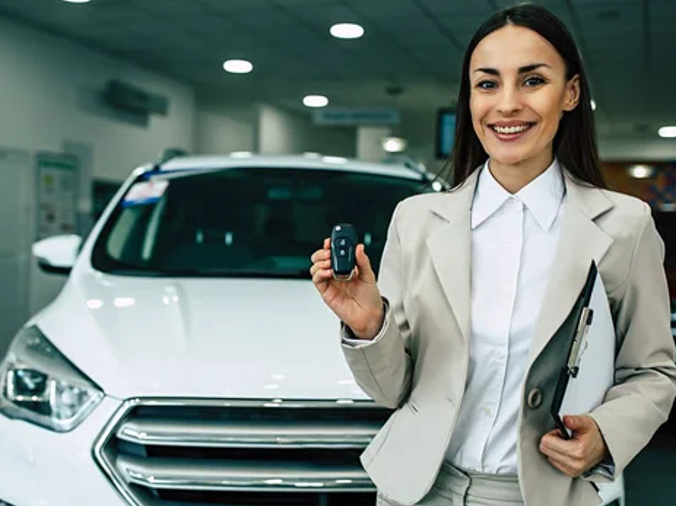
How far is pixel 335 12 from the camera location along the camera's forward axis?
8.64 meters

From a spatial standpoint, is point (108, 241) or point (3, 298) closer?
point (108, 241)

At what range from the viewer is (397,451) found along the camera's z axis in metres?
1.28

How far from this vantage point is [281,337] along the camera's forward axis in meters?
2.10

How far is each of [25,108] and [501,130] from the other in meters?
8.74

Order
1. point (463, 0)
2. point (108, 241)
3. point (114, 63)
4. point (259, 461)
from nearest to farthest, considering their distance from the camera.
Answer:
1. point (259, 461)
2. point (108, 241)
3. point (463, 0)
4. point (114, 63)

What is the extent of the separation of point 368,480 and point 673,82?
12.1 metres

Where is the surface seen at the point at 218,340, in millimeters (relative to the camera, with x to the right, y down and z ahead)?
(-295, 216, 2083)

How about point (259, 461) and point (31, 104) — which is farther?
point (31, 104)

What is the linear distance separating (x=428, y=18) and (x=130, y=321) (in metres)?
7.30

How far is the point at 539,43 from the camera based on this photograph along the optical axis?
1.23 m

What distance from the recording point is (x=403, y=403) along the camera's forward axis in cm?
133

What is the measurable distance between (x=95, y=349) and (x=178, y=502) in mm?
441

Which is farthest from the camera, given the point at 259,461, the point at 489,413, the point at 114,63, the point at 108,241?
the point at 114,63

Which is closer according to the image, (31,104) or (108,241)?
(108,241)

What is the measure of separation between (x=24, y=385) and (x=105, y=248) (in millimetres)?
922

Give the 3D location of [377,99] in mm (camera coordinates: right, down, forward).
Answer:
(676, -2628, 14586)

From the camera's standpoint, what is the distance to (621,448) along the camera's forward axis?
3.71ft

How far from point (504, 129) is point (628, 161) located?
19.2 m

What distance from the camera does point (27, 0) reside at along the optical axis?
27.1ft

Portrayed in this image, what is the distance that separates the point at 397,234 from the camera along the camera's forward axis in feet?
4.43

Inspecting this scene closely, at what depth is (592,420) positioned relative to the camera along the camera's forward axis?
1128mm

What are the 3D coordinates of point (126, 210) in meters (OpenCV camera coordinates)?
(-0.78, -0.15, 3.09)
